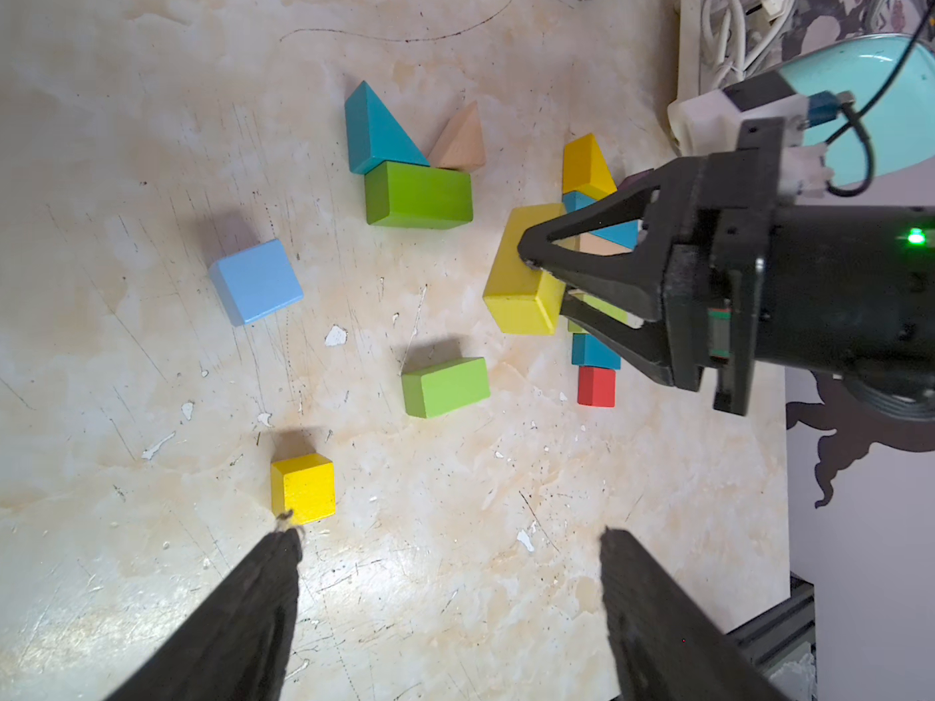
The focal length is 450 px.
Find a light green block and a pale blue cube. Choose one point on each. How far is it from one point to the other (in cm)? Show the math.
Light green block: at (443, 387), depth ≈ 26.9 cm
Pale blue cube: at (252, 277), depth ≈ 20.6 cm
Offset in the image plane ≈ 10.6 cm
Depth offset = 26.9 − 20.6 = 6.3 cm
Total distance = √(offset in the image plane² + depth offset²) = √(10.6² + 6.3²) = 12.3 cm
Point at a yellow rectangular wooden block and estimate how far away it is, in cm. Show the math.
Position in the image: (301, 476)
Edges: (271, 491), (334, 487)
Size in pixels = √((334 − 271)² + (491 − 487)²) = 63 px
Physical size ≈ 3.0 cm
Distance from the camera = focal length × physical size ÷ size in pixels = 450 × 3.0 ÷ 63 = 21.4 cm
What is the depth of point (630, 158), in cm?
44.5
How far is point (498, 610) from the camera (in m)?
0.313
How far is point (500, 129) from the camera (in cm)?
34.4
